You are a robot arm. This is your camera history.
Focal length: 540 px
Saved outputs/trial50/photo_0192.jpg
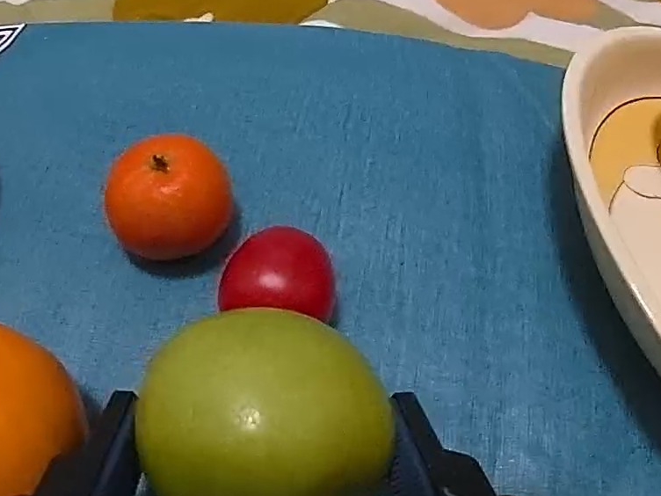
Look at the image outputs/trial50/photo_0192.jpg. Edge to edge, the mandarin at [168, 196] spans 0.038 meters.
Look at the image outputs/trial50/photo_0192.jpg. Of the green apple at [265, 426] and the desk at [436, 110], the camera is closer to the green apple.
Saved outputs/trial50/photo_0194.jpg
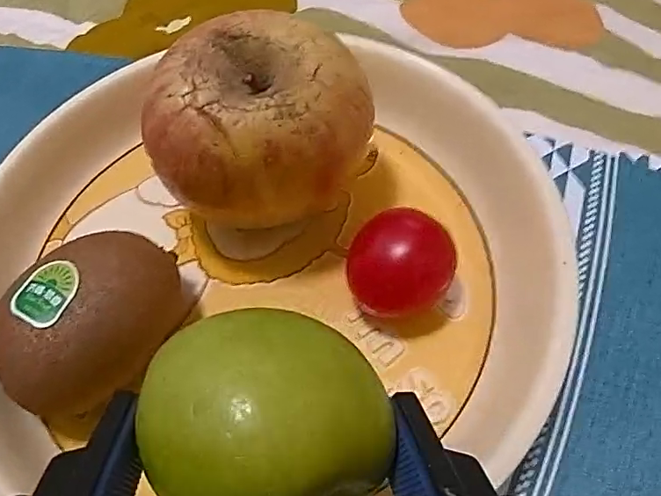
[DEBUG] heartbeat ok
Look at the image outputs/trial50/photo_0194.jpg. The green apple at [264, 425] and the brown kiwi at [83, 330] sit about 0.064 meters from each other.
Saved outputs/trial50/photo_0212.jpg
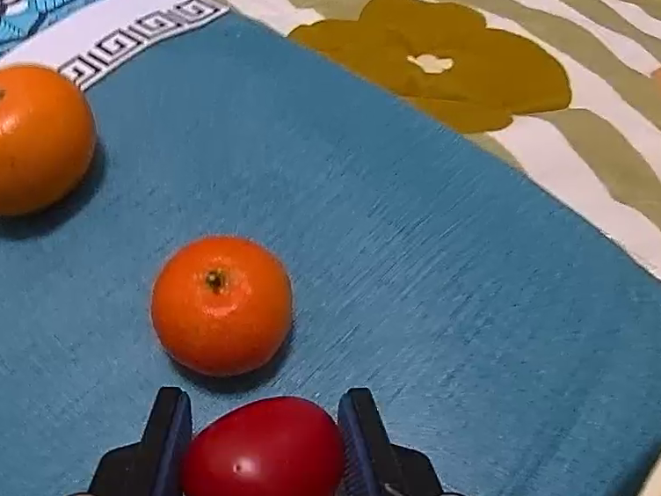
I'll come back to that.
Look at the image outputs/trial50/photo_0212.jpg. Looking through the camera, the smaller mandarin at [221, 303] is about 0.133 meters away.
